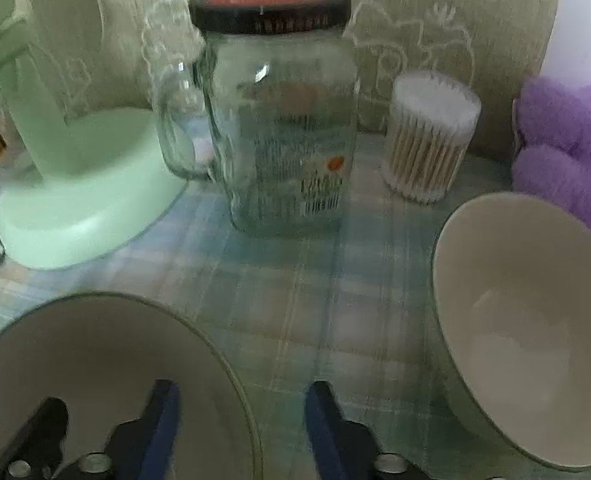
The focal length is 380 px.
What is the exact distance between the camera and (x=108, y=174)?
24.4 centimetres

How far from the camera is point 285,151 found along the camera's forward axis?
178 mm

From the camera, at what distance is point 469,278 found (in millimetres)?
157

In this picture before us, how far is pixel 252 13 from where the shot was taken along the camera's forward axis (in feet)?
0.418

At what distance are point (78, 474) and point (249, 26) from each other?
155 millimetres

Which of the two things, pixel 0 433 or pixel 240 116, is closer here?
pixel 0 433

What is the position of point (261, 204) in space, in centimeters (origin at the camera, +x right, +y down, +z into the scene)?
(-1.8, -2.0, 20.8)

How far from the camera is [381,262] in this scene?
0.730ft

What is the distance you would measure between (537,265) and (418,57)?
0.577 feet

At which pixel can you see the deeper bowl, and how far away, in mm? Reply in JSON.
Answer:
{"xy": [545, 323], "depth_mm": 166}

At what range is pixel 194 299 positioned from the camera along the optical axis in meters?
0.204

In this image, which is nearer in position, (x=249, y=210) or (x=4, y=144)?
(x=249, y=210)

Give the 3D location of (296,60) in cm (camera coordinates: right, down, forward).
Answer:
(0.3, -7.6, 14.8)

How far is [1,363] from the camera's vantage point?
0.110 meters

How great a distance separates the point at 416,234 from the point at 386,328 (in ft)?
0.236

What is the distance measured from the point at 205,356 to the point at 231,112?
110 mm

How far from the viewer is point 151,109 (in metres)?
0.316

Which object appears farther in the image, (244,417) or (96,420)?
(96,420)
